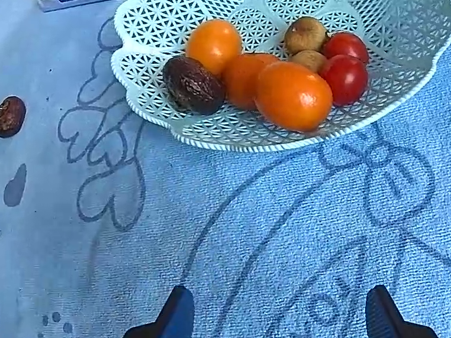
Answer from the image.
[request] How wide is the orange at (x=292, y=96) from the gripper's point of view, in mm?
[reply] 40 millimetres.
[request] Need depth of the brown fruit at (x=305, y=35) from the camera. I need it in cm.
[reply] 20.7 centimetres.
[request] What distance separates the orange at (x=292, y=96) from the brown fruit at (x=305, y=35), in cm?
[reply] 6.4 centimetres.
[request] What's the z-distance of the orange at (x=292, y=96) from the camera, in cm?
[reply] 17.0 centimetres.
